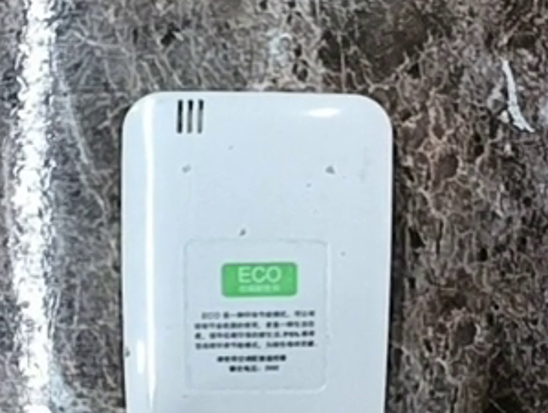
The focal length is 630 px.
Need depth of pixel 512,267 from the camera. Approx. 14.3 cm.
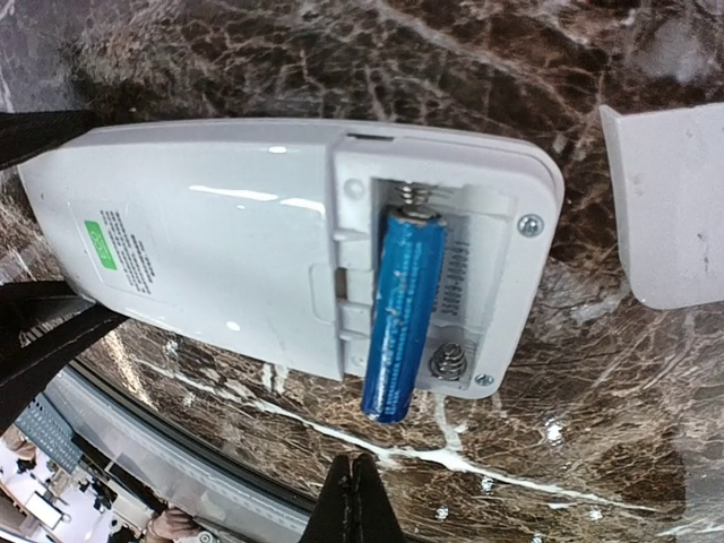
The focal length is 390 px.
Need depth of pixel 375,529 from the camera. Approx. 6.0 cm.
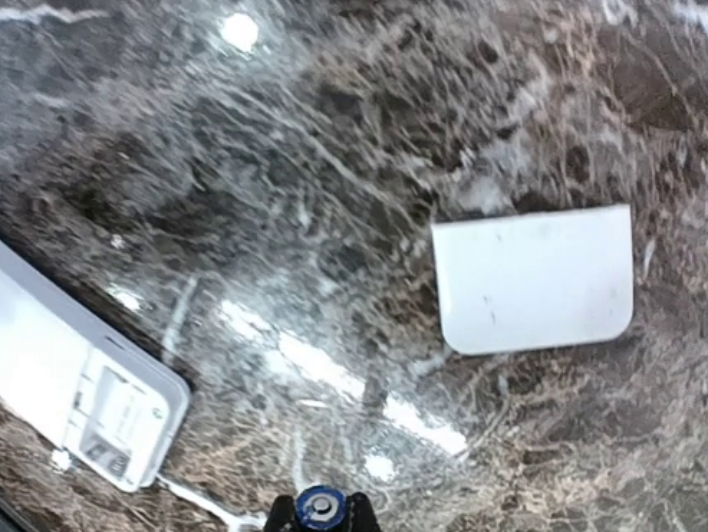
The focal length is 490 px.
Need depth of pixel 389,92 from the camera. Approx. 13.0 cm.
